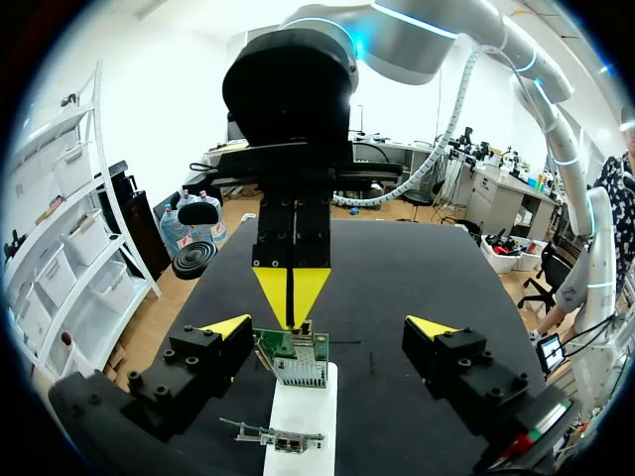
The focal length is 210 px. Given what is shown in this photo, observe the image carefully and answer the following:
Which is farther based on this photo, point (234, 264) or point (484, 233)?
point (484, 233)

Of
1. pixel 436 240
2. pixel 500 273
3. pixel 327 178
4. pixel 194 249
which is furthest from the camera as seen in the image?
pixel 500 273

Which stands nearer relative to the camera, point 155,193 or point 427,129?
point 155,193

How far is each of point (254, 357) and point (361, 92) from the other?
2922 mm

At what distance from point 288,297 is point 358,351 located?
0.20 meters

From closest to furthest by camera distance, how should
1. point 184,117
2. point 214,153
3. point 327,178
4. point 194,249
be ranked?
point 327,178
point 194,249
point 184,117
point 214,153

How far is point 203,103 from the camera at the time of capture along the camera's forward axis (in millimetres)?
1922

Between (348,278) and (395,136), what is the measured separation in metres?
2.69

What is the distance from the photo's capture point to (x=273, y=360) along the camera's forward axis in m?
0.17

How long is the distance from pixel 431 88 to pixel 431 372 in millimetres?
3179

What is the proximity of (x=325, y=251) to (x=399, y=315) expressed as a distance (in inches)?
10.00

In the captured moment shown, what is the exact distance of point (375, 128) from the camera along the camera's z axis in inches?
95.90

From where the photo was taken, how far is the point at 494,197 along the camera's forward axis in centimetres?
132.5

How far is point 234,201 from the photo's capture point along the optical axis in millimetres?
2624

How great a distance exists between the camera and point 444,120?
7.214 feet

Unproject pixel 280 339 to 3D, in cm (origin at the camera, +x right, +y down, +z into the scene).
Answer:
(-3.6, 7.6, 14.7)

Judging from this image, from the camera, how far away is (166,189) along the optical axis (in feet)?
5.62

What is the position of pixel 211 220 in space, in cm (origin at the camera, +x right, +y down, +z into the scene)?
(-70.4, -13.4, 113.6)

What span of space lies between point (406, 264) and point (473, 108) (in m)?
3.09

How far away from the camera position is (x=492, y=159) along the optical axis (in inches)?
68.02

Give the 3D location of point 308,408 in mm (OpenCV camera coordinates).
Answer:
(-23, 205, 198)

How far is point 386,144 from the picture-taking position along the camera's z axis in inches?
82.76
